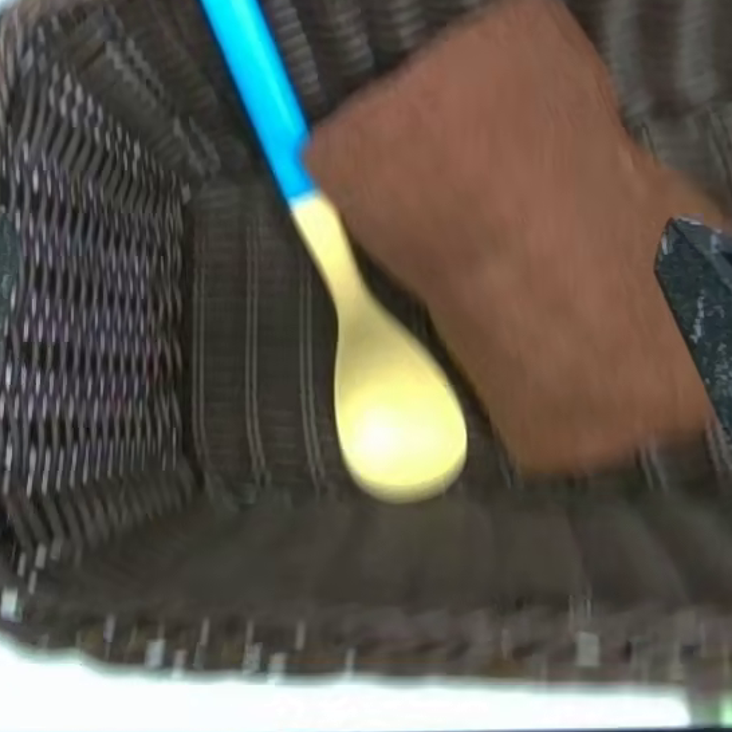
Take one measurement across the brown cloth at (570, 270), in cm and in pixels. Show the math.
Real span ≈ 13.1 cm
Edge pixels: (416, 56), (687, 434)
Apparent span = √((687 - 416)² + (434 - 56)²) = 465 px
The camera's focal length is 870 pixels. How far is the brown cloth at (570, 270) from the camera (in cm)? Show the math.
Distance from the camera = focal length × real span / apparent span = 870 × 13.1 / 465 = 24.5 cm
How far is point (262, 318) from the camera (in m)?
0.328
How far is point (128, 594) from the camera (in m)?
0.230
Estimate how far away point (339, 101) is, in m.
0.308
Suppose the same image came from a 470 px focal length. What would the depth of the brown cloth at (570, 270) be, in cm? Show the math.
Distance from the camera = focal length × real span / apparent span = 470 × 13.1 / 465 = 13.2 cm
